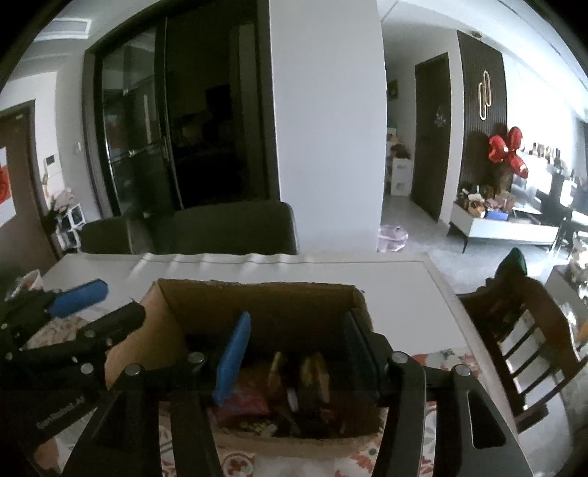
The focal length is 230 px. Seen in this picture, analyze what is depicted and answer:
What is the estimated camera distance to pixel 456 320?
0.330m

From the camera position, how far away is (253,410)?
0.219 meters

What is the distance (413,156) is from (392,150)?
421 mm

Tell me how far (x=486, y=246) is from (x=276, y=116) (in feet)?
7.905

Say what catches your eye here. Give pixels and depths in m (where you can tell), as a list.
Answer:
- table (404, 286): 0.427 m
- wooden chair (522, 331)
- brown cardboard box (257, 297): 0.229 m

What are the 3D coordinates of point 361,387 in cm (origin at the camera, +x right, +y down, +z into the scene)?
(2.5, 5.4, 7.6)

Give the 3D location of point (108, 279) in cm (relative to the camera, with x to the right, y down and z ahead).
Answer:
(-55.3, 7.8, 48.9)

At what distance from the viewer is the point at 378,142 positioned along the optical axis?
1.074 metres

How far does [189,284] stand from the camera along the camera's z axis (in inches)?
9.09

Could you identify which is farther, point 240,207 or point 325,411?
point 240,207

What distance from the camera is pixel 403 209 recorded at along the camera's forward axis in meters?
2.753

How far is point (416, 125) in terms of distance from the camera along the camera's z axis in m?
2.552

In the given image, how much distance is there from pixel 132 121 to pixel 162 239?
0.986 metres

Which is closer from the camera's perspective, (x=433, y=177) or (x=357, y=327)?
(x=357, y=327)

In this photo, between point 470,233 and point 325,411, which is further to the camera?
point 470,233

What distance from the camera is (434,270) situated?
1.519 ft

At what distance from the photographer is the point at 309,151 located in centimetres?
112.3

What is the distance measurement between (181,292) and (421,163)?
3.288 metres
